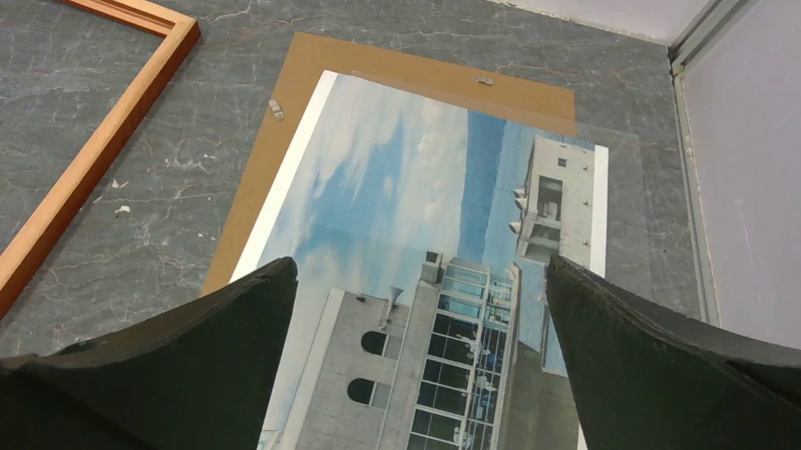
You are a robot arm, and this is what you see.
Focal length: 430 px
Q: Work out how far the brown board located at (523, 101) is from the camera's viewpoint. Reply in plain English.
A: 454 millimeters or so.
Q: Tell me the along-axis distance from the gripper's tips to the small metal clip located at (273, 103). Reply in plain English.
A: About 258 millimeters along the axis.
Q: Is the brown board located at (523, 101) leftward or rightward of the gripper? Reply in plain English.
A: Right, no doubt.
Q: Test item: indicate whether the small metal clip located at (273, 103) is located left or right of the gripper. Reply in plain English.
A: I'm going with left.
